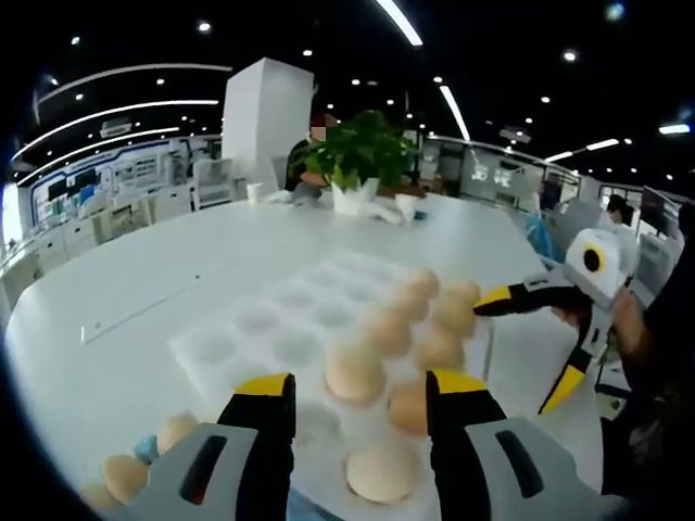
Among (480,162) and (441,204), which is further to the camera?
(480,162)

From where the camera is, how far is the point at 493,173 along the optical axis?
4.904m

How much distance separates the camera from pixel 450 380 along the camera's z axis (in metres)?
0.087

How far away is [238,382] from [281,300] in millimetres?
111

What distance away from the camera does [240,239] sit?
1.592ft

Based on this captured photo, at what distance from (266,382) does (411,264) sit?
36.2 centimetres

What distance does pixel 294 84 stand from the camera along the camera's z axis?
2.594 meters

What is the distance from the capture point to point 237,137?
264.6cm

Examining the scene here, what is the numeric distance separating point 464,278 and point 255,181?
9.910 feet

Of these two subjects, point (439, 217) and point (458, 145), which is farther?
point (458, 145)

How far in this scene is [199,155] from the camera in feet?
14.148

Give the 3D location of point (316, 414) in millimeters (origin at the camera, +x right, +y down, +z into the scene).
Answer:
(-25, 94, 123)

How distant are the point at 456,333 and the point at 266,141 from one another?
3.294 m

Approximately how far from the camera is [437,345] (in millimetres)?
162

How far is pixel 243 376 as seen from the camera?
0.140 m

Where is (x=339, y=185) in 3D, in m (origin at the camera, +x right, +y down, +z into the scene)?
(-0.046, -0.230, 0.626)

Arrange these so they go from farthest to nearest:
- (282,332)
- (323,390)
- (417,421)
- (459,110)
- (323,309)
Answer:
(459,110) → (323,309) → (282,332) → (323,390) → (417,421)

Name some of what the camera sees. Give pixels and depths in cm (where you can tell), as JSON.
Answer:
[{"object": "white moulded foam egg tray", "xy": [244, 342], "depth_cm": 17.2}, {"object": "pale tan egg", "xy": [382, 474]}, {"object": "white worktop", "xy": [152, 282]}]
